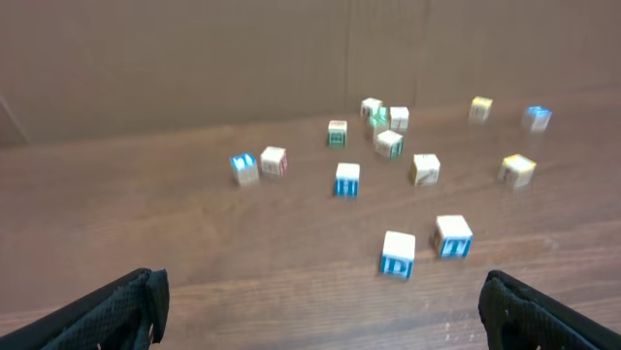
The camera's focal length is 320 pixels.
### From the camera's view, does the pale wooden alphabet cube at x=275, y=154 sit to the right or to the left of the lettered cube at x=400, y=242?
Left.

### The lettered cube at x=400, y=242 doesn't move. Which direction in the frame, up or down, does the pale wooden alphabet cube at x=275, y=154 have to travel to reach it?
Down.

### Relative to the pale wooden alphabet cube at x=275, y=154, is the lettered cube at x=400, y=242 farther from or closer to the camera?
Closer.

